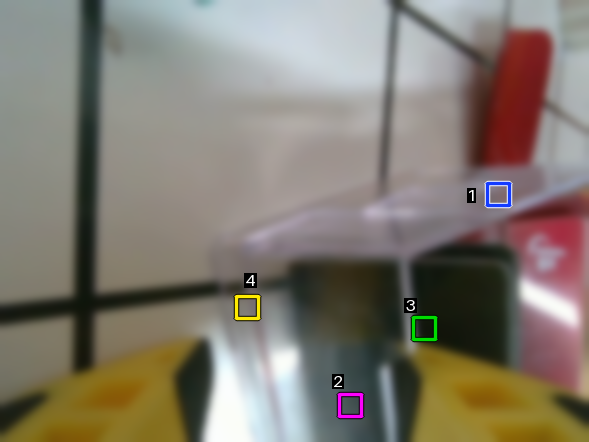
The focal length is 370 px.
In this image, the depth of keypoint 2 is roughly 88 millimetres.
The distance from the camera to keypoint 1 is 107 millimetres.
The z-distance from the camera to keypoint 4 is 104 millimetres.
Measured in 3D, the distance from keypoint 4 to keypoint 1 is 81 millimetres.
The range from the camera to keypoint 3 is 89 millimetres.
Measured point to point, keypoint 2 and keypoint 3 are 26 millimetres apart.
